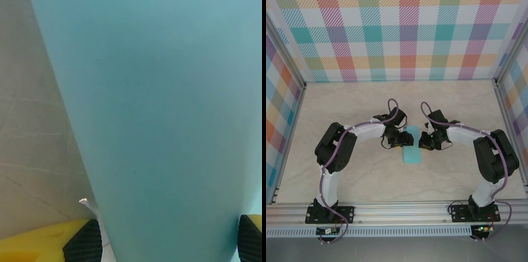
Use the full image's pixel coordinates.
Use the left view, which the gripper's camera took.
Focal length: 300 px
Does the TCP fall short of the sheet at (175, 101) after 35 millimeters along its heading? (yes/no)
no
